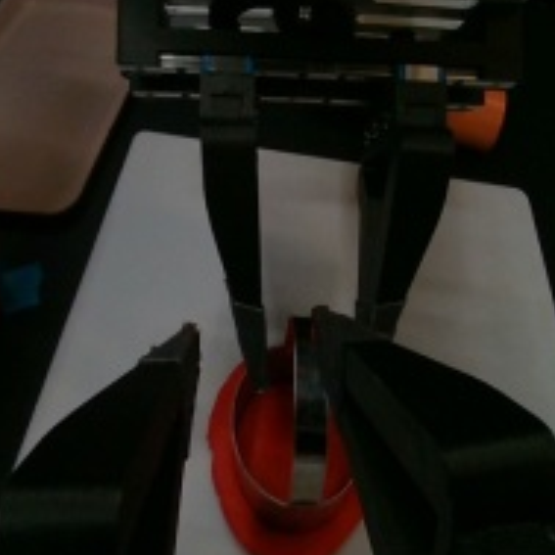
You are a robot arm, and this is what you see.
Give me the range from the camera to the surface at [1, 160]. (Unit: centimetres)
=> 28.9 cm
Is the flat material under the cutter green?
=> No, it's red.
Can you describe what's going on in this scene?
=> Dark gripper fingers reach over a white board on a dark surface, where a ring-shaped cutter with a strap-like handle sits on a flat piece of soft-looking red material. A second gripper's jaws come in from the near edge of the view. A brownish tray-like item, a small blue object and something orange are partly visible around the board.
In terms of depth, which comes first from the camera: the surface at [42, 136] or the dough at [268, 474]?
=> the dough at [268, 474]
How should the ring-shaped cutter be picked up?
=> Grip its raised handle and lift straight up.
